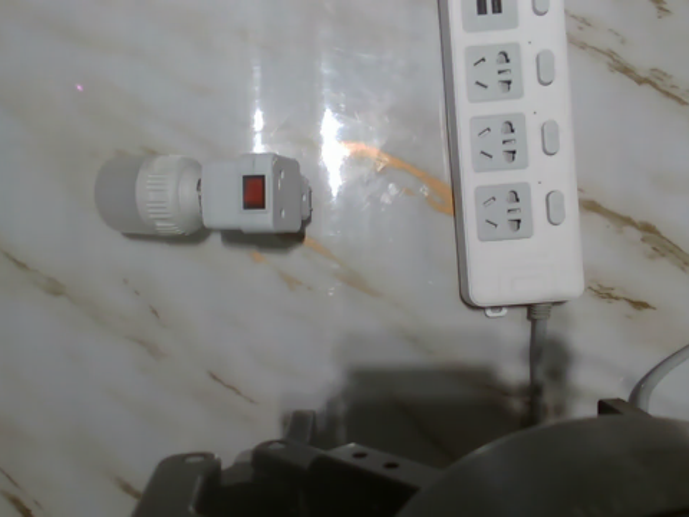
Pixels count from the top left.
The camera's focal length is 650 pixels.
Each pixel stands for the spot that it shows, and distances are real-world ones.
What is the direct line distance between the spot at pixel column 175, row 111 and the spot at pixel column 501, row 325? -> 25.5 cm
Quick one: depth of the spot at pixel column 175, row 111? -> 42.3 cm
What's the camera's distance to the spot at pixel column 162, row 296? -> 42.6 cm
What's the depth of the spot at pixel column 42, row 50 in this frame? -> 42.2 cm
